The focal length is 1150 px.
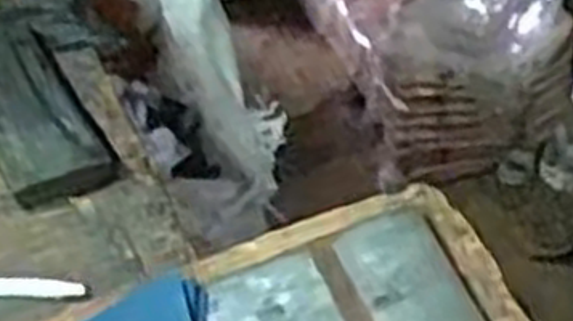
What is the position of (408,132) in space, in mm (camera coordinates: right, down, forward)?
(185, -43, 1741)

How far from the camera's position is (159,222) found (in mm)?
588

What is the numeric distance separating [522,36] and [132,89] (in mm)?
849

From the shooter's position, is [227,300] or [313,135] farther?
[313,135]

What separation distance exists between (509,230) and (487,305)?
1.31 metres

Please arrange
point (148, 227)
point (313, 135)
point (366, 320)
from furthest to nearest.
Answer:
point (313, 135) → point (148, 227) → point (366, 320)

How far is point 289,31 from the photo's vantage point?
2223 millimetres

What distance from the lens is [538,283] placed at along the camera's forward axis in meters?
1.73

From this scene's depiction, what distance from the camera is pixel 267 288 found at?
1.623 feet

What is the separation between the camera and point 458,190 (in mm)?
1798

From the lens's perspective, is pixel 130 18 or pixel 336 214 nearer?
pixel 336 214

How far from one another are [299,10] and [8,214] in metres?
1.69

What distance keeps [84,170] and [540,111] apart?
1.29 meters

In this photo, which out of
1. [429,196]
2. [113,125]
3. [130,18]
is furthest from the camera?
[130,18]

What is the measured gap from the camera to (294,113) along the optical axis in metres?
1.98

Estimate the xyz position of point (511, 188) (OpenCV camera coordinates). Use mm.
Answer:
(352, 44, 1787)

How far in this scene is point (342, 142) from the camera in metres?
1.96

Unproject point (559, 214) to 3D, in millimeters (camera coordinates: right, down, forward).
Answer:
(423, 83, 1765)

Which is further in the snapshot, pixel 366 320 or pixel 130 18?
pixel 130 18

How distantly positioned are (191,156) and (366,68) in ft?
2.91

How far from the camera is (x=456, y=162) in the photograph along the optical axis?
178.3 centimetres

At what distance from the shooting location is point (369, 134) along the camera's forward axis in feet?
6.50

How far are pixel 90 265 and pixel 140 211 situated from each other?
0.04 m
